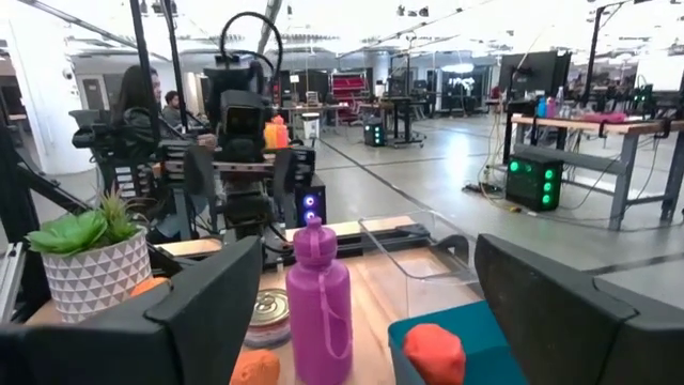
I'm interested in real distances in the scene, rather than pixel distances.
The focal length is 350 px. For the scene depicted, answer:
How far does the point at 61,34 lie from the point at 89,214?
5.79m

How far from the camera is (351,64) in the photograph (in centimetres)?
591.3

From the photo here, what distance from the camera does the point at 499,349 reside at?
44.4cm

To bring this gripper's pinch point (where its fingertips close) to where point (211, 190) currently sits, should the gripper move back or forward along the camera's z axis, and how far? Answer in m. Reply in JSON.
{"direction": "forward", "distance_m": 0.305}

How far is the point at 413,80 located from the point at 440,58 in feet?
1.88

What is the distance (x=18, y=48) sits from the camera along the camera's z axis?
449.1 centimetres

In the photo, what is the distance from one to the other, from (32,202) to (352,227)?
1.995 ft

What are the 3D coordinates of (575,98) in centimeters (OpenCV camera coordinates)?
(228.9, -87.8, 335.4)

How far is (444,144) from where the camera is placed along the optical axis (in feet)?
19.29

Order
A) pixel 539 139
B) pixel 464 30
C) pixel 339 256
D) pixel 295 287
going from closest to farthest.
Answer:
1. pixel 295 287
2. pixel 339 256
3. pixel 539 139
4. pixel 464 30

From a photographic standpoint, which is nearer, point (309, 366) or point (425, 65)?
point (309, 366)

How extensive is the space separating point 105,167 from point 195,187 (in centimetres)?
177.1

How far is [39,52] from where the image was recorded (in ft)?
15.10

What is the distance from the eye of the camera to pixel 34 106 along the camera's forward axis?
4682 mm

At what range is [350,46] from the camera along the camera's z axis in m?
5.55

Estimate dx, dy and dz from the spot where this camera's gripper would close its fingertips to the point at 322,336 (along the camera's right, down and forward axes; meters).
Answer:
(-0.030, 0.140, 0.265)

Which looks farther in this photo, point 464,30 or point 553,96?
point 464,30

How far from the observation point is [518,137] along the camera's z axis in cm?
375.1

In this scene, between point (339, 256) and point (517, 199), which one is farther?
point (517, 199)

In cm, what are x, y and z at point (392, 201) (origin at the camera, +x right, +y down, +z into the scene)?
(54.3, 12.6, 360.4)

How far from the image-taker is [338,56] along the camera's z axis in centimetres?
578.0

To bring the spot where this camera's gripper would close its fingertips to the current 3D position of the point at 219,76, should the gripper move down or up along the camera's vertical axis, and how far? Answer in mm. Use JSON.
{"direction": "up", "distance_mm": 168}

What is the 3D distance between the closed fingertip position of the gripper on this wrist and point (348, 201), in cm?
353.7

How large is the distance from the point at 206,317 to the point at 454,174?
4.61 metres

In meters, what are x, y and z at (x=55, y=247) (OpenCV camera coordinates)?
(-0.394, 0.081, 0.477)

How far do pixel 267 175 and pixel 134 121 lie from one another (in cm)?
175.5

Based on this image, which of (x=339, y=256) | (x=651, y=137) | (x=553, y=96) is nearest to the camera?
(x=339, y=256)
